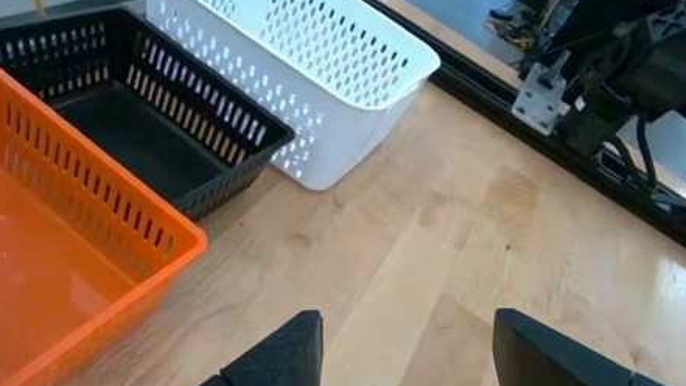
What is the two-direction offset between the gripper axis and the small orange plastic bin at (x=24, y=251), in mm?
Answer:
left by 182 mm, then down by 38 mm
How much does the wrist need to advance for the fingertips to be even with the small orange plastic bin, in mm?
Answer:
141 mm
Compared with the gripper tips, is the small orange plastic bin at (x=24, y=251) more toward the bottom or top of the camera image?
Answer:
top
